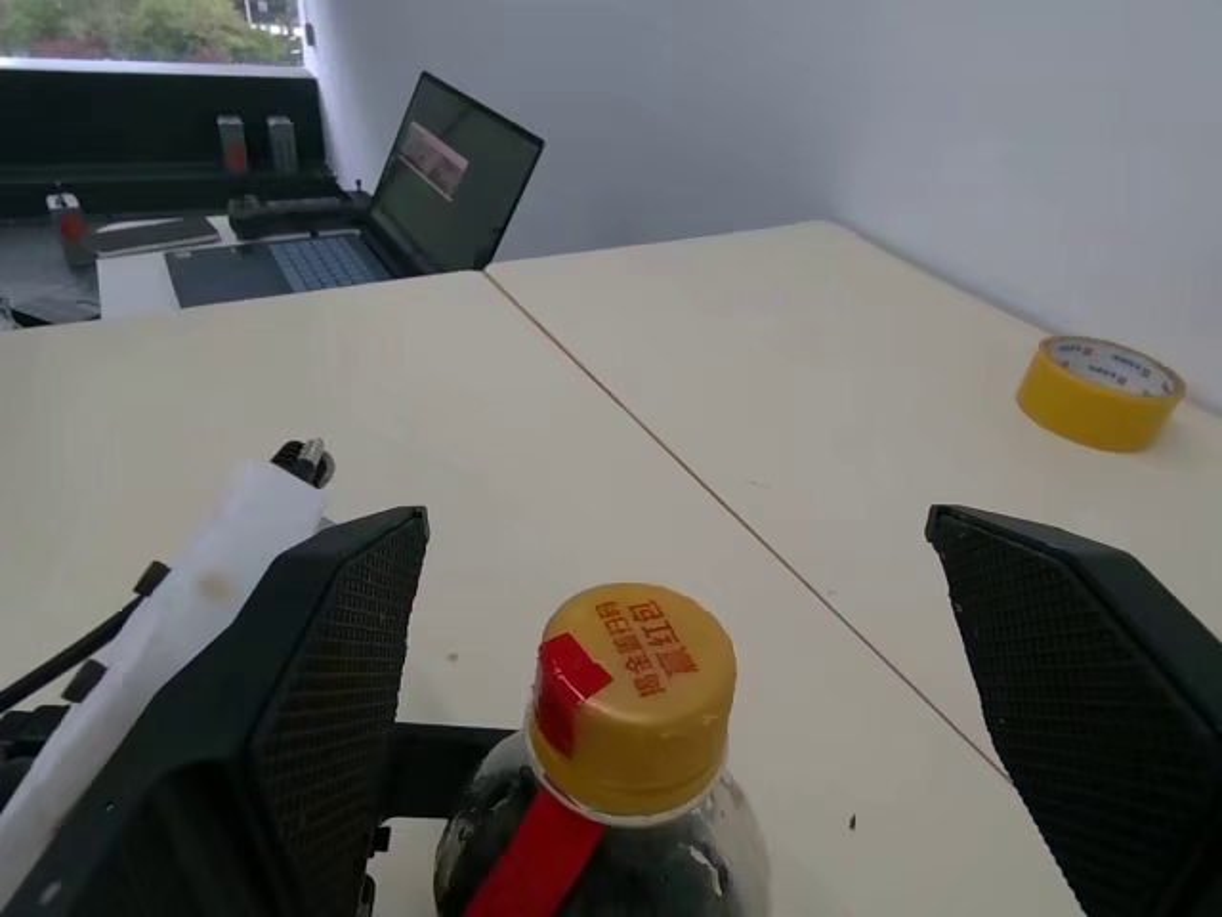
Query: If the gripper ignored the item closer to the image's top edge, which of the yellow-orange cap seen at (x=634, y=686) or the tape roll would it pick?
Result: the yellow-orange cap
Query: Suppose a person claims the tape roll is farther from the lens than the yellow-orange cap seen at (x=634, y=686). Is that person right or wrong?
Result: right
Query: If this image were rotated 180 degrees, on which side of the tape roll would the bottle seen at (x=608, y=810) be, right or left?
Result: right
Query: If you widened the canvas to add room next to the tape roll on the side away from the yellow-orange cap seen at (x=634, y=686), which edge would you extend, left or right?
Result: right
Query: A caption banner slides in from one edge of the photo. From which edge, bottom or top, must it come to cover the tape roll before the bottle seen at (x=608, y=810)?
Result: top
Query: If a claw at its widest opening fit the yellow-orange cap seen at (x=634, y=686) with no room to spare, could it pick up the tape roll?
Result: no
